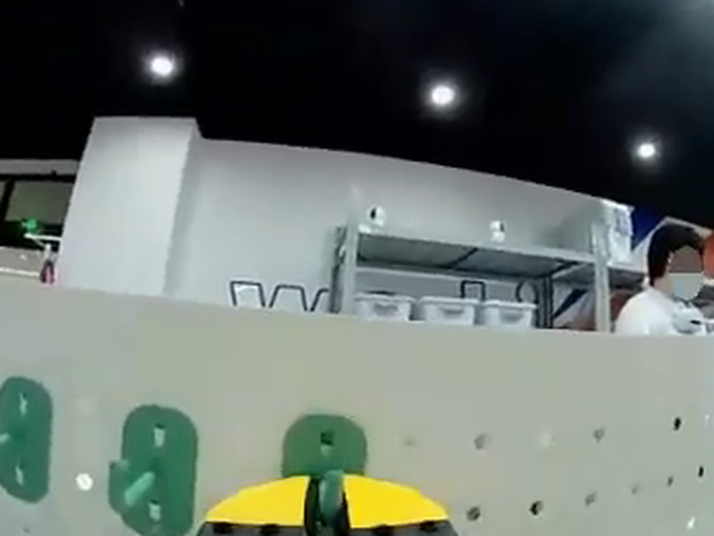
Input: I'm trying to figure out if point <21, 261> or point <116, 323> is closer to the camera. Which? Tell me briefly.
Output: point <116, 323>
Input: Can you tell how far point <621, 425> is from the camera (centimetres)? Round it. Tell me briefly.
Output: Roughly 14 cm from the viewpoint.
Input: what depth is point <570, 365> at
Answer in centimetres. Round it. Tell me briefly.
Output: Approximately 14 cm.
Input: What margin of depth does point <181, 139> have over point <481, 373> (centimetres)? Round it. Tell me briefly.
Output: Point <181, 139> sits 229 cm further back.
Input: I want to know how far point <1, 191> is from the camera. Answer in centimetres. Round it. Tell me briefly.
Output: The camera is 278 cm from point <1, 191>.
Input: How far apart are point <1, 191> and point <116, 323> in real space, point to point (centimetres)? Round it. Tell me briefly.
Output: Estimated: 403 cm.
